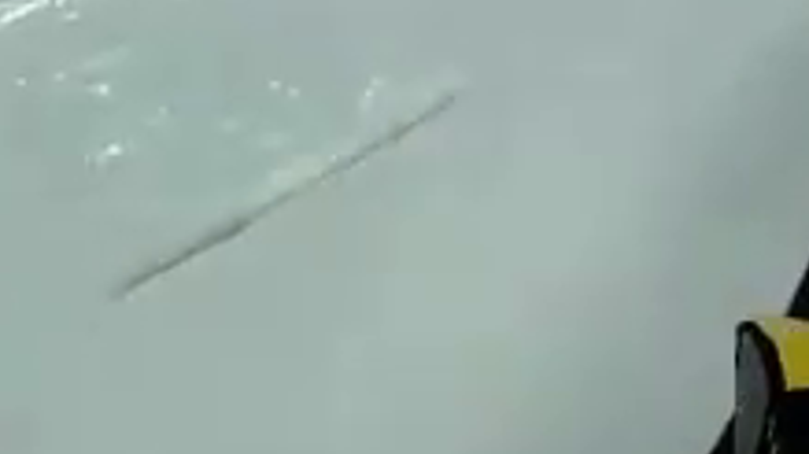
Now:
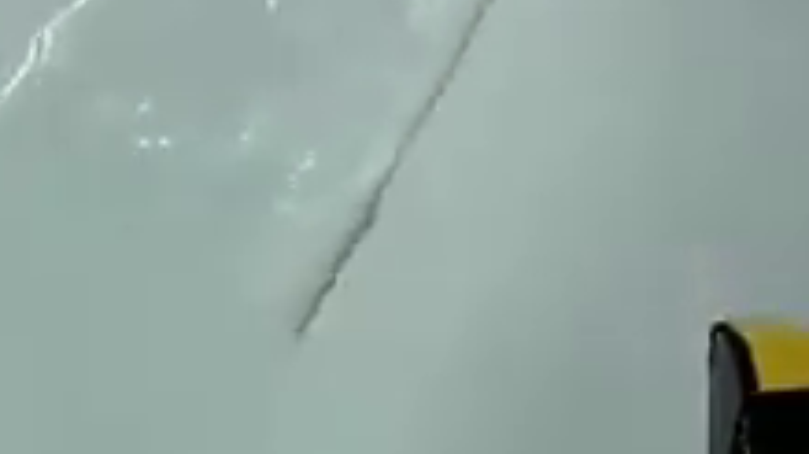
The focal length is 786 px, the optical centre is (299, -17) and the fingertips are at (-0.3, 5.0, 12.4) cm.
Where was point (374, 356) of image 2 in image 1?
[173, 335]
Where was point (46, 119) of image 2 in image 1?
[21, 59]
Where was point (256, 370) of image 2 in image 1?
[74, 305]
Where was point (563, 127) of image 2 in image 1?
[432, 232]
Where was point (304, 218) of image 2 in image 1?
[178, 211]
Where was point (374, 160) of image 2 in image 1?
[263, 191]
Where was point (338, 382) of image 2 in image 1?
[132, 341]
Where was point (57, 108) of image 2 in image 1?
[36, 55]
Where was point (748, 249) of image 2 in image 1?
[541, 388]
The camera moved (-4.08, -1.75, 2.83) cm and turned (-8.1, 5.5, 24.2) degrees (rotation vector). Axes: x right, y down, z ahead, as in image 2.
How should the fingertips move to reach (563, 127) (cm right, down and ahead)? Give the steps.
Match in image 1: (432, 232)
Lens distortion: small
Corrected for the turn = (432, 232) rotated by (8.1, -5.5, -24.2) degrees = (418, 58)
Shift in x = 418 − 563 = -145 px
Pixels from centre = 418 − 299 = 119 px
Depth = (focal length × move right − pixels from centre × move ahead) ÷ shift = (786 × (-4.08) − 119 × 2.83) ÷ (-145) = (-3206.88 − 336.77) ÷ (-145) = -3543.65 ÷ (-145) = 24.4 cm
Right of the camera ≈ 8.7 cm
Down from the camera ≈ 4.7 cm
From the fingertips = (right, down, depth) − fingertips = (8.7, 4.7, 24.4) − (-0.3, 5.0, 12.4) = (9.0, -0.3, 12.0) cm
Would the fingertips close on that exact spot? no
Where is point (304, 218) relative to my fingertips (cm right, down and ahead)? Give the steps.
Match in image 1: (178, 211)
Lens distortion: small
Corrected for the turn = (178, 211) rotated by (8.1, -5.5, -24.2) degrees = (187, 144)
Shift in x = 187 − 304 = -117 px
Pixels from centre = 187 − 299 = -112 px
Depth = (focal length × move right − pixels from centre × move ahead) ÷ shift = (786 × (-4.08) − (-112) × 2.83) ÷ (-117) = (-3206.88 − (-316.96)) ÷ (-117) = -2889.92 ÷ (-117) = 24.7 cm
Right of the camera ≈ 0.1 cm
Down from the camera ≈ 7.6 cm
From the fingertips = (right, down, depth) − fingertips = (0.1, 7.6, 24.7) − (-0.3, 5.0, 12.4) = (0.4, 2.6, 12.3) cm
Would the fingertips close on that exact spot? no
